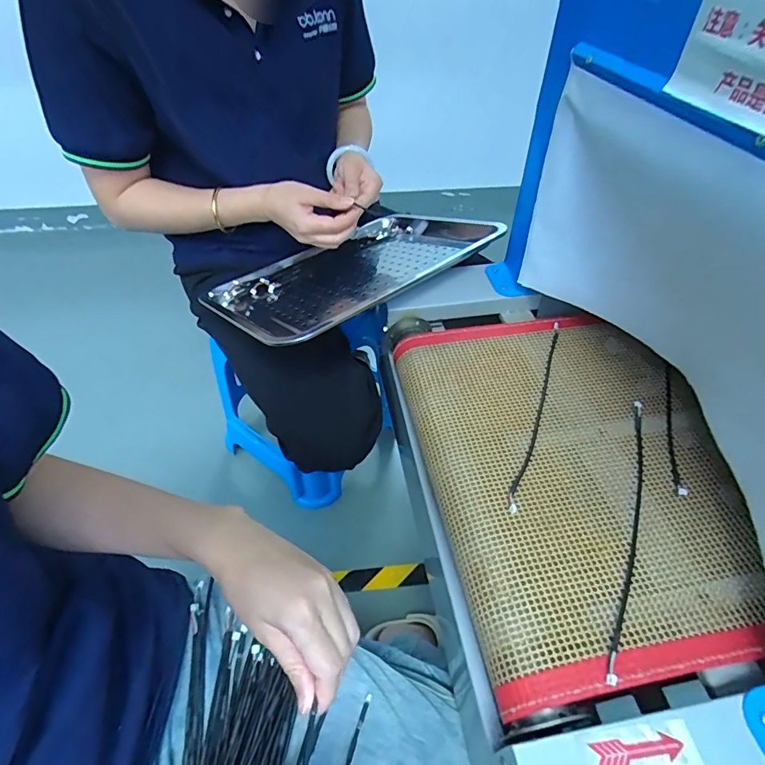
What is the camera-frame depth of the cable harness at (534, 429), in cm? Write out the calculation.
Edge pixels: (559, 328), (509, 512)
True size parallel to the image plane ≈ 21.0 cm
Size in the image = sqrt((559 - 509)^2 + (512 - 328)^2) = 191 px
Focal length ≈ 450 px
Depth = focal length * true size / size in the image = 450 * 21.0 / 191 = 49.5 cm
